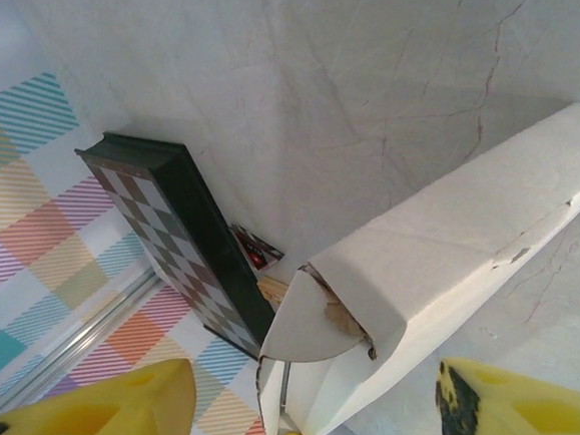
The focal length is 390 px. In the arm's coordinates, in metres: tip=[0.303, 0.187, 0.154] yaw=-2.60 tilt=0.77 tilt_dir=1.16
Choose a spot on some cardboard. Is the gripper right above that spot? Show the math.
Cardboard: at (411, 274)
Going straight down, the gripper lands at: (352, 328)
Offset right in the image ≈ 0.004 m
Offset up in the image ≈ 0.005 m
Image right, in the arm's axes = (cos(yaw), sin(yaw)) = (cos(-2.60), sin(-2.60)) = (-0.857, -0.516)
Image up, in the arm's axes = (-sin(yaw), cos(yaw)) = (0.516, -0.857)
Move = offset right · image right + offset up · image up = 0.004 · (-0.857, -0.516) + 0.005 · (0.516, -0.857) = (-0.001, -0.006) m
New position = tip + move = (0.303, 0.187) + (-0.001, -0.006) = (0.302, 0.181) m
Length of the move = √((-0.001)² + (-0.006)²) = 0.006 m
Lined up (within 0.02 m)? 0.006 < 0.02, so yes
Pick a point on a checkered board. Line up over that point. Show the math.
Checkered board: at (133, 190)
Going straight down, the gripper lands at: (352, 328)
Offset right in the image ≈ -0.322 m
Offset up in the image ≈ -0.205 m (measured parallel to the ground, though from here the point appears above the landing spot)
Image right, in the arm's axes = (cos(yaw), sin(yaw)) = (cos(-2.60), sin(-2.60)) = (-0.857, -0.516)
Image up, in the arm's axes = (-sin(yaw), cos(yaw)) = (0.516, -0.857)
Move = offset right · image right + offset up · image up = -0.322 · (-0.857, -0.516) + (-0.205) · (0.516, -0.857) = (0.170, 0.342) m
New position = tip + move = (0.303, 0.187) + (0.170, 0.342) = (0.473, 0.529) m
Length of the move = √(0.170² + 0.342²) = 0.382 m
Lined up already (within 0.02 m)? 0.382 ≥ 0.02, so no
